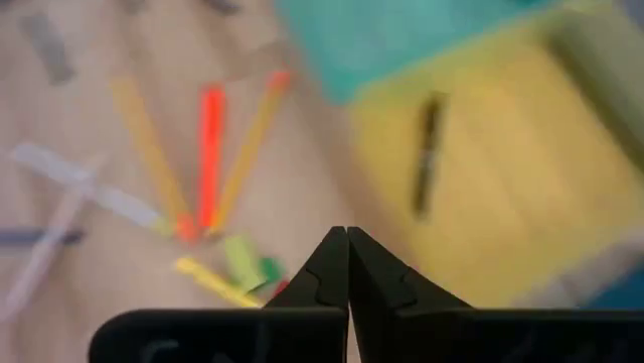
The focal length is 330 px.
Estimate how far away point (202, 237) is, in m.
0.287
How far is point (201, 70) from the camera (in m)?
0.326
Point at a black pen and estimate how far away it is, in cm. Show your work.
Location: (433, 110)
Endpoints: (418, 215), (435, 95)
Size in pixels = √((435 − 418)² + (215 − 95)²) = 121 px
True size ≈ 12.2 cm
Distance from the camera = focal length × true size / size in pixels = 330 × 12.2 / 121 = 33.3 cm
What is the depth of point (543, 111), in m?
0.327
